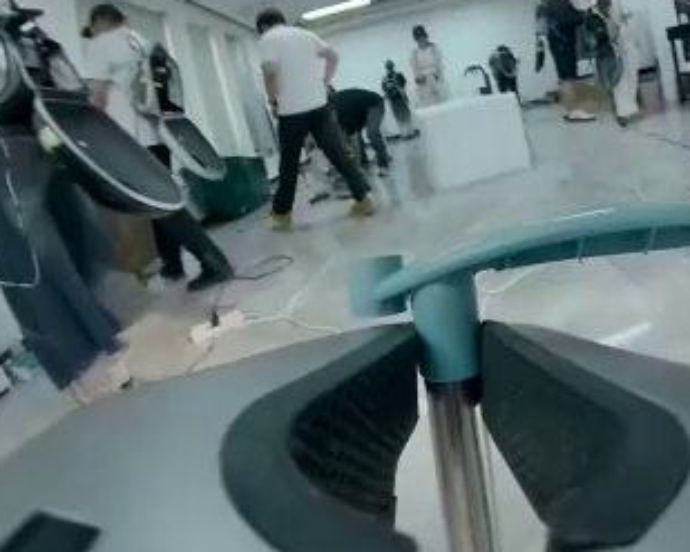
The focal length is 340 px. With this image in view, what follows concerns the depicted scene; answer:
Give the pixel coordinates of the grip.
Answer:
(566,251)

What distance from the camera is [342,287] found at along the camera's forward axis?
67.33 inches

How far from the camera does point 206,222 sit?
4.168m

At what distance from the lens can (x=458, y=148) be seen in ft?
7.494

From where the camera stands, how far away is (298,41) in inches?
83.85

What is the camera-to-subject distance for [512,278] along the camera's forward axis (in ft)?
3.870

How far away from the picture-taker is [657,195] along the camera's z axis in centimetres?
117.2

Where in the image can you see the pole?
(456,510)
